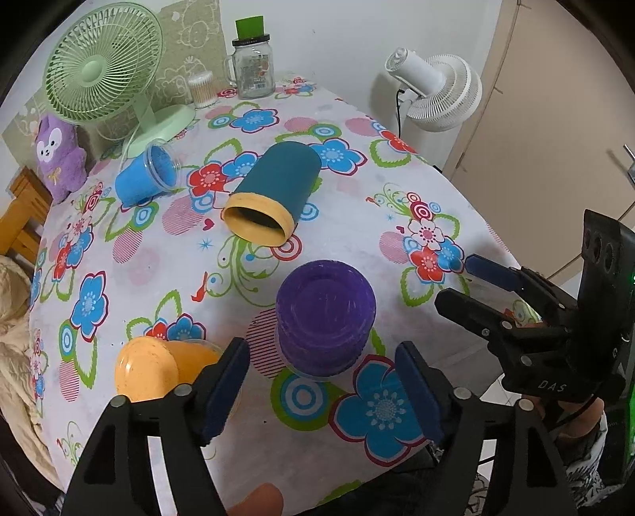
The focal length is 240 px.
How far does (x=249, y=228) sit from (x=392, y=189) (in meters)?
0.171

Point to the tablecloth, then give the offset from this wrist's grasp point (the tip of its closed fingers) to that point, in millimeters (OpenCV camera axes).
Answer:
[167, 278], offset (-158, -33, 88)

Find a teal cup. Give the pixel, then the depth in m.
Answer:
(274,191), 0.194 m

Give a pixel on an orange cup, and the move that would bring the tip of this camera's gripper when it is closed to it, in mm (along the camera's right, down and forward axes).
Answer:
(155, 373), offset (-91, 19, -25)

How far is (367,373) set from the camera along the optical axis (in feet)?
0.606

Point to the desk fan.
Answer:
[103,68]

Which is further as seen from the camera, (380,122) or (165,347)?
(380,122)

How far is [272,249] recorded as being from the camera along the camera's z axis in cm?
23.2

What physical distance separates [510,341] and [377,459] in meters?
0.138

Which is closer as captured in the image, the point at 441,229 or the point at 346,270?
the point at 346,270

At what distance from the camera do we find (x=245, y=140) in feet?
1.036

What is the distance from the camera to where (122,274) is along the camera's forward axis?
0.220 m

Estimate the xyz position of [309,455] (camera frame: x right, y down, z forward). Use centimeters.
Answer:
(-0.8, 14.1, 15.5)

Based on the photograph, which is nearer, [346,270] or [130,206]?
[346,270]

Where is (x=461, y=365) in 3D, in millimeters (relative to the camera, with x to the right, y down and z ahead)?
(129, 81, 185)

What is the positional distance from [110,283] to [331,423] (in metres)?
0.286

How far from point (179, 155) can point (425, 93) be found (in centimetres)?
65.6

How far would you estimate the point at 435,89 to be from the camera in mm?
477

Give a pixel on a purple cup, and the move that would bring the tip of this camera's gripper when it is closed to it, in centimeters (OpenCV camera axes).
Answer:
(326, 318), offset (0.4, -1.4, -0.8)

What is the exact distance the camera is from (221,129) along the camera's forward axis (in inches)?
13.20

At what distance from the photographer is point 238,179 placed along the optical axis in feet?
0.907

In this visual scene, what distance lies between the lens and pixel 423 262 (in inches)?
8.99

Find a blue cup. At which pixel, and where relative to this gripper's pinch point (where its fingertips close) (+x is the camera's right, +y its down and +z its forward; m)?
(143, 179), offset (-0.214, -0.154, 0.092)
